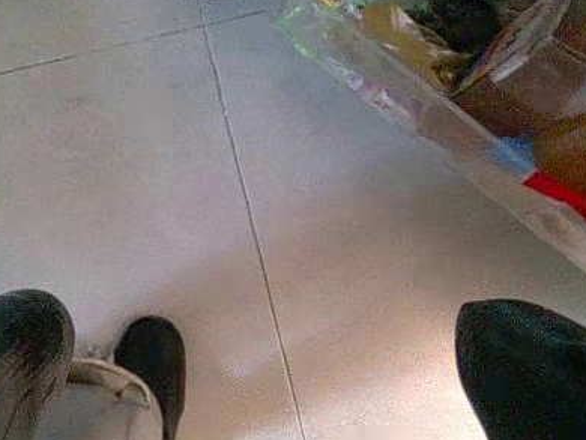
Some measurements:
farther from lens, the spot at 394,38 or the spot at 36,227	spot at 36,227
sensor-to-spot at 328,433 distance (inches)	25.0
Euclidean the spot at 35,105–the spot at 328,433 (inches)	18.6
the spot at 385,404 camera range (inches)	25.5
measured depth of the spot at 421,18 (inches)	18.0
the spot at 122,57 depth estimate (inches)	26.0
